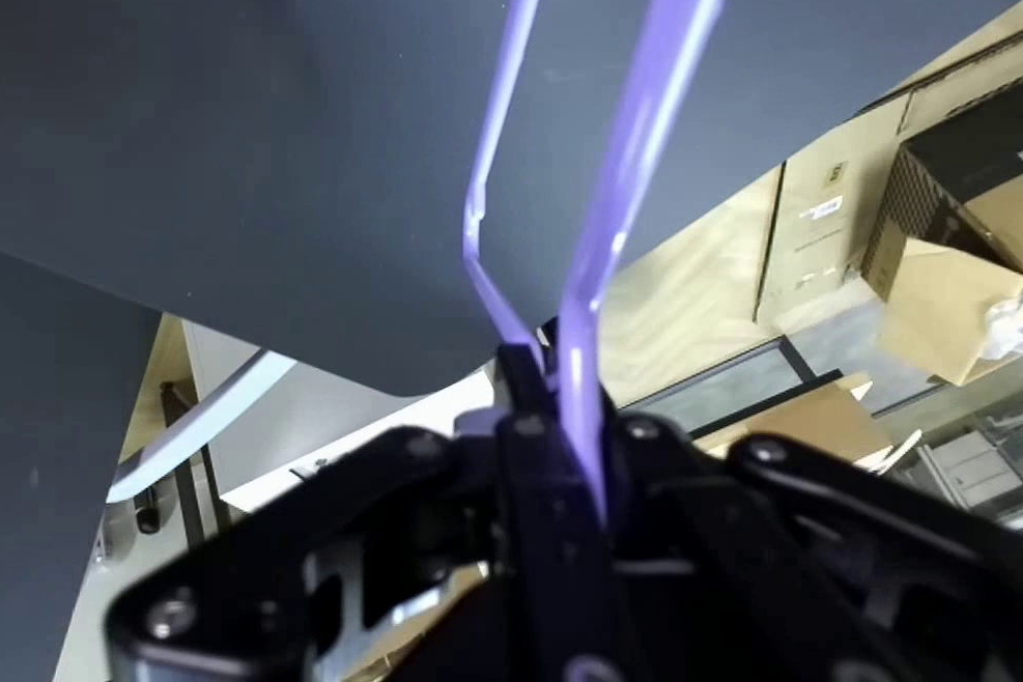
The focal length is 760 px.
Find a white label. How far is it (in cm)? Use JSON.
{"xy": [824, 208], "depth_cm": 228.5}
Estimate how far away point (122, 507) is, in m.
2.31
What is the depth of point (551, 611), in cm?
7.8
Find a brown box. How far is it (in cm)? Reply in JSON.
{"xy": [967, 243], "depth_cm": 202.5}
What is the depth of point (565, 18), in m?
0.44
